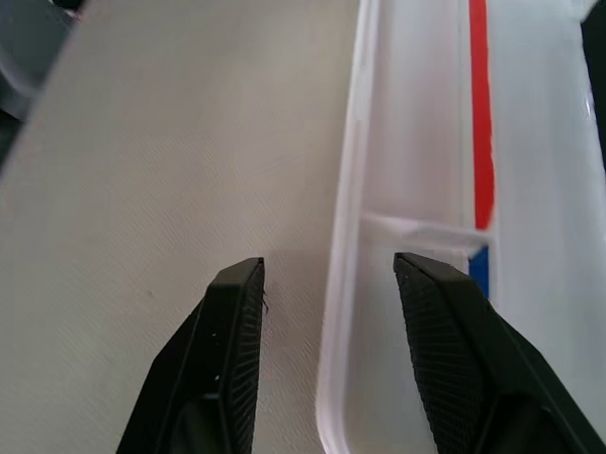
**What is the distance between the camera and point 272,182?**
5.2 inches.

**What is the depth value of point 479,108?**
5.6 inches.

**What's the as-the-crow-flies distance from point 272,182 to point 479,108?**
3.1 inches.

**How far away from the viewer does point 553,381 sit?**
2.4 inches.

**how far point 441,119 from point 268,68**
2.6 inches.

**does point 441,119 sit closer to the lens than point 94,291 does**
No.

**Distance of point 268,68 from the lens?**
6.0 inches.

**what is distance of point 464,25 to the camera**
6.2 inches.

